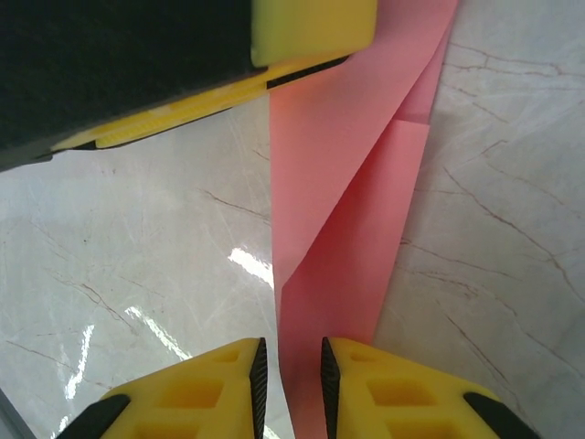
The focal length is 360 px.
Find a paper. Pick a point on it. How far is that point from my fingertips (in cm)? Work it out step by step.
Where the fingertips would meet: at (294, 356), depth ≈ 9.3 cm
Paper: at (350, 128), depth ≈ 8.8 cm
Ahead = object depth - fingertip depth = 8.8 - 9.3 = -0.5 cm
Right of the fingertips ≈ 1.4 cm
Down from the fingertips ≈ -5.8 cm
Total distance = sqrt(ahead^2 + right^2 + down^2) = sqrt((-0.5)^2 + 1.4^2 + (-5.8)^2) = 6.0 cm
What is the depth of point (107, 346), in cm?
14.3
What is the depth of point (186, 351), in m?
0.122
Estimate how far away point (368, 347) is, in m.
0.081
